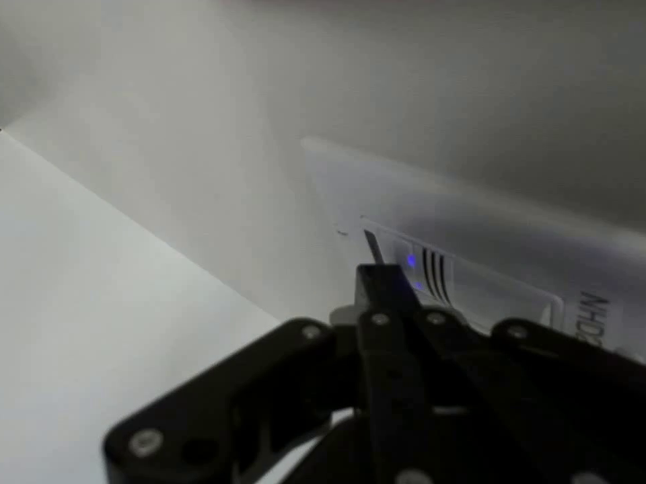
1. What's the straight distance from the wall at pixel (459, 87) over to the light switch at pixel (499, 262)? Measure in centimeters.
5.0
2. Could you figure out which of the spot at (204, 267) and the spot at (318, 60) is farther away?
spot at (204, 267)
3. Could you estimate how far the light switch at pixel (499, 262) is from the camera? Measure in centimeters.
13.6
